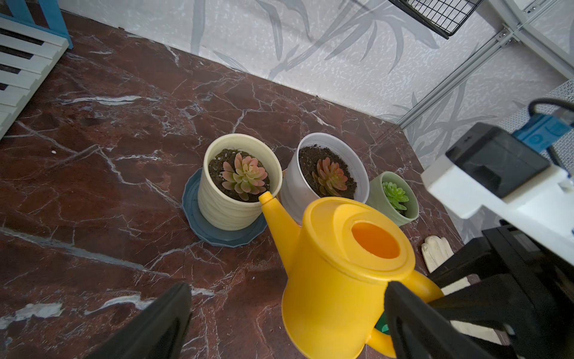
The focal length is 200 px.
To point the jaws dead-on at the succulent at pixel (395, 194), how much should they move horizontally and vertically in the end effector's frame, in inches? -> The in-plane displacement from the gripper axis to the succulent at pixel (395, 194) amounts to 8.6 inches right and 4.7 inches down.
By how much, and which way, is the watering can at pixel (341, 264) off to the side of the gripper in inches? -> Roughly 1.5 inches right for the watering can at pixel (341, 264).
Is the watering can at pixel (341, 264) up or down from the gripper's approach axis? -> To aim directly at the watering can at pixel (341, 264), the end effector must shift, in its own frame, down.
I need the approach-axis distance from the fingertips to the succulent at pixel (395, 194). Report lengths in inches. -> 11.1 inches more.
